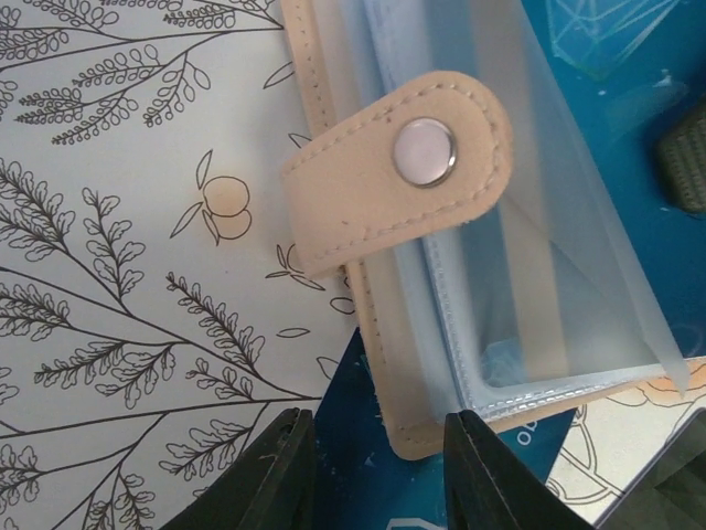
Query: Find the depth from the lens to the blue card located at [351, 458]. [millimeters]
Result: I'd estimate 100 mm.
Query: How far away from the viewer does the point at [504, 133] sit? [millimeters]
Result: 65 mm or so.
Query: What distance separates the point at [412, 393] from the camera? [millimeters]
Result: It's about 98 mm away.
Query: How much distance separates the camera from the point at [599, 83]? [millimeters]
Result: 94 mm from the camera.
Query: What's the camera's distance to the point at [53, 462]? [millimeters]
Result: Somewhere near 95 mm.
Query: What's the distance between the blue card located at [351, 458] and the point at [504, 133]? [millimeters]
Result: 72 mm
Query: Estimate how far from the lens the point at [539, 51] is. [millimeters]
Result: Its depth is about 95 mm.
